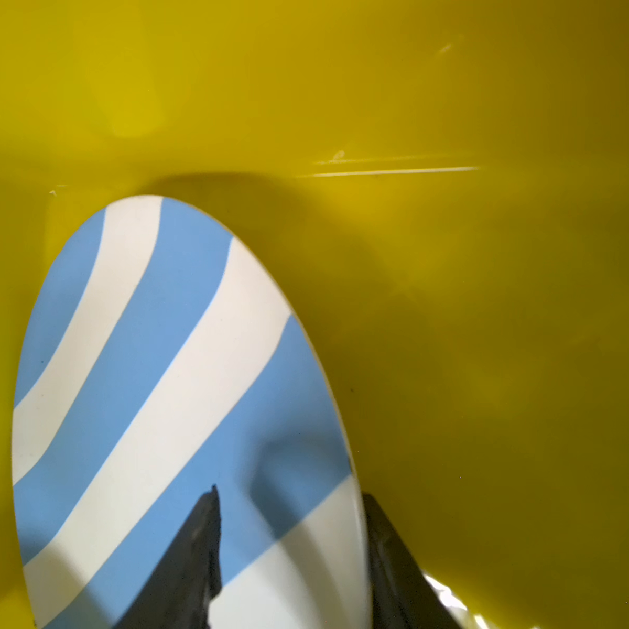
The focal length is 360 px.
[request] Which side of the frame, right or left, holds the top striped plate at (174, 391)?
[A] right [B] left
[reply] B
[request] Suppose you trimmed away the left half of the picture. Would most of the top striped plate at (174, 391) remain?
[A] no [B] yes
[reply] A
